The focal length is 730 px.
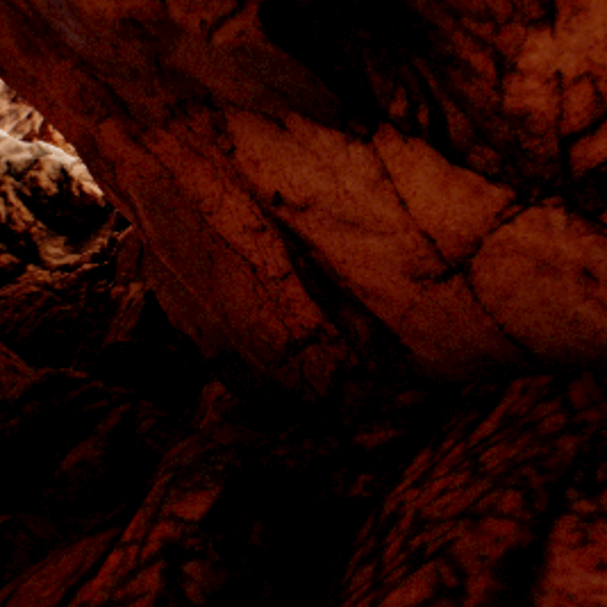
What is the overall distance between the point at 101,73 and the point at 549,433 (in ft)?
21.4

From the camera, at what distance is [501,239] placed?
257 inches

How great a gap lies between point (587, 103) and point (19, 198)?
37795 millimetres

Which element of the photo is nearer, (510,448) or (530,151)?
(510,448)

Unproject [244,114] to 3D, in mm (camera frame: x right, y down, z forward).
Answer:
(-643, -2083, 7712)

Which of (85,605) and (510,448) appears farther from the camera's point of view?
(85,605)

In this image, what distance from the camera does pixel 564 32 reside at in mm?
4935

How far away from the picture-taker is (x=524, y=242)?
6.37m

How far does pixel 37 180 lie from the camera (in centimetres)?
3887

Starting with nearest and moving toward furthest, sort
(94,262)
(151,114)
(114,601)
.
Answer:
(114,601)
(151,114)
(94,262)

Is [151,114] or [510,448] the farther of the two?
[151,114]

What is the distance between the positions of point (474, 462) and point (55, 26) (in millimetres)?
6529

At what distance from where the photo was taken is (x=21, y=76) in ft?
31.0

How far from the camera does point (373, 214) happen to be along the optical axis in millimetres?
7360

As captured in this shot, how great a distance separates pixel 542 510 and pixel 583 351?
8.46 feet

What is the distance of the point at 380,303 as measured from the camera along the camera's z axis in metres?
8.34

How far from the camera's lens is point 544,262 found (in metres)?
6.35

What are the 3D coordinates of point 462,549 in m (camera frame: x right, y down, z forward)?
(0.92, 1.38, 4.42)

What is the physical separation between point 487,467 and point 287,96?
12.8 feet

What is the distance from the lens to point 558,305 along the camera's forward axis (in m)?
6.53

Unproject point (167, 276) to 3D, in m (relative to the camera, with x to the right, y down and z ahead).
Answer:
(-2.65, -0.61, 14.20)

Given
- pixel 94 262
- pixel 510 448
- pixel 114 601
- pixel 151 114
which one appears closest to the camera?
pixel 510 448

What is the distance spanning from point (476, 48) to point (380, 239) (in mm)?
2530
